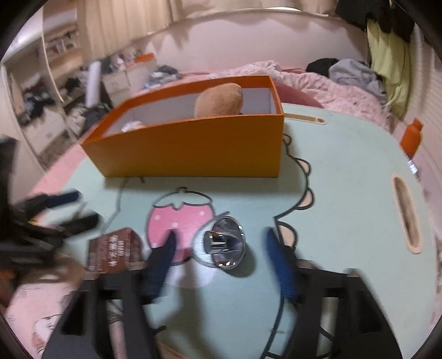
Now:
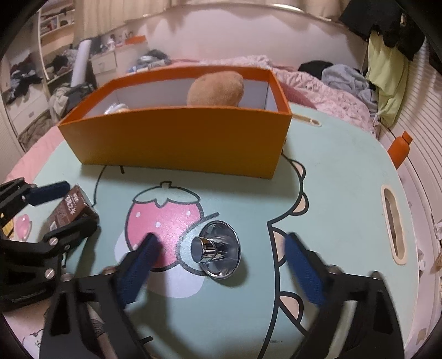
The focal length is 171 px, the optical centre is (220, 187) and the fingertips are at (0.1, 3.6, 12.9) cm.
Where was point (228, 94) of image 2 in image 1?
[228, 104]
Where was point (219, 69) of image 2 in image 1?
[220, 82]
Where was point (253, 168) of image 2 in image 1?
[258, 168]
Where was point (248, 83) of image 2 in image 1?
[248, 91]
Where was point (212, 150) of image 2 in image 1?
[219, 156]
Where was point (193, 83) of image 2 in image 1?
[198, 97]
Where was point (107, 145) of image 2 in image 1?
[126, 159]
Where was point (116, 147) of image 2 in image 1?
[135, 160]
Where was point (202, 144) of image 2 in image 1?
[210, 151]
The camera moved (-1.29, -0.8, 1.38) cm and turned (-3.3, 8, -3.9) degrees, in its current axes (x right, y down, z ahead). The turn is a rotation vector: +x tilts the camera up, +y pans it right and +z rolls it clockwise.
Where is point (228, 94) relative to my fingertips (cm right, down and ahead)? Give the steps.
In image 1: (228, 104)
Lens distortion: noticeable, but triangulation still works here
Corrected for the turn = (228, 104) rotated by (3.3, -8, 3.9) degrees = (210, 91)
Parallax in x = 210 - 228 = -18 px
Pixels from centre = 210 - 220 = -10 px
Depth = (focal length · move right - pixels from centre · move ahead) / parallax = (171 · (-1.29) - (-10) · 1.38) / (-18) = (-220.59 - (-13.8)) / (-18) = -206.79 / (-18) = 11.5 cm
Right of the camera ≈ 0.6 cm
Down from the camera ≈ -7.1 cm
From the fingertips = (right, down, depth) - fingertips = (0.6, -7.1, 11.5) - (0.1, 3.6, 12.9) = (0.5, -10.7, -1.4) cm
Between the fingers? no
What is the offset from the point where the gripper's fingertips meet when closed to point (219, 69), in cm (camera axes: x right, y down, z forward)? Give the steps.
In image 1: (220, 82)
Lens distortion: too large to triangulate
Depth by eye ≈ 17.7 cm
Right of the camera ≈ -0.1 cm
Down from the camera ≈ -15.0 cm
From the fingertips = (right, down, depth) - fingertips = (-0.1, -15.0, 17.7) - (0.1, 3.6, 12.9) = (-0.2, -18.6, 4.8) cm
Between the fingers? no
